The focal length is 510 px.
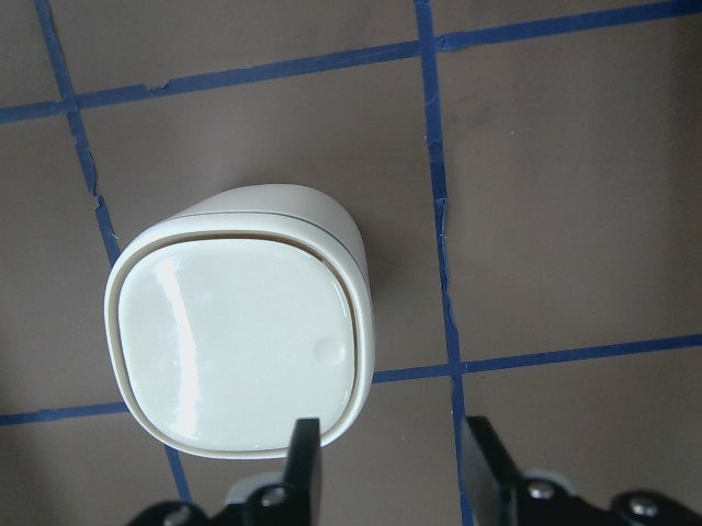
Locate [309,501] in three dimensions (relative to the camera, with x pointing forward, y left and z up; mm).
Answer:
(116, 11, -55)

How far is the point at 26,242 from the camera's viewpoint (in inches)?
14.59

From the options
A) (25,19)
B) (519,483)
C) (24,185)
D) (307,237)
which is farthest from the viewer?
(24,185)

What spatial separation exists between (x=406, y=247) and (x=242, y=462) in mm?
236

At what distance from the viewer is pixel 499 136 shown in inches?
13.54

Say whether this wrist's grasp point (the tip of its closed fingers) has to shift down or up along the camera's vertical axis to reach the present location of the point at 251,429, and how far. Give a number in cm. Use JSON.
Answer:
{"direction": "down", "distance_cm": 2.6}

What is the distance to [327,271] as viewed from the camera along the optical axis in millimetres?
233

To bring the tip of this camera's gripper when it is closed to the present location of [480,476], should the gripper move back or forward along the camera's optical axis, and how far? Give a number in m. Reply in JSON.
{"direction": "back", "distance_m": 0.023}

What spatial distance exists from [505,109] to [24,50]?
12.48 inches

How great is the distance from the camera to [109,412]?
0.418 meters

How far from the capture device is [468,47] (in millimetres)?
327

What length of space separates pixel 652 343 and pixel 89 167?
0.436 m

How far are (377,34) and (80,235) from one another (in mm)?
253

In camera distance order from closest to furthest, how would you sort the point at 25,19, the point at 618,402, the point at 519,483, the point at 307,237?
the point at 519,483 < the point at 307,237 < the point at 25,19 < the point at 618,402

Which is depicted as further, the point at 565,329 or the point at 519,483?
the point at 565,329

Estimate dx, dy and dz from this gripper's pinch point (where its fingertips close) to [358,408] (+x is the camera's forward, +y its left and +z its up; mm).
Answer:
(95, 11, -15)

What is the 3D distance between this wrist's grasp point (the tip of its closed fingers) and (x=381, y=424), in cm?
26.9

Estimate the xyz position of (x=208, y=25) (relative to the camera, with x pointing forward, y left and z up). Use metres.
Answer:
(0.324, 0.095, 0.150)

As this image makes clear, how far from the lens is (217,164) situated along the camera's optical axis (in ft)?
1.157

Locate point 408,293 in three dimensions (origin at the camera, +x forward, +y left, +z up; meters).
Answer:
(0.381, -0.038, -0.025)

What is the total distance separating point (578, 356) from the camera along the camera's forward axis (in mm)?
395

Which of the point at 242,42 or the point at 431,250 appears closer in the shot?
the point at 242,42

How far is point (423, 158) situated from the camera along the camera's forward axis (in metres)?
0.349

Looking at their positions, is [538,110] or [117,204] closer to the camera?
[538,110]

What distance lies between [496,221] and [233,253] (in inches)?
8.12

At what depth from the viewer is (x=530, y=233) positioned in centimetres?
36.5

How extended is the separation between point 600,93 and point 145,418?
1.110 feet
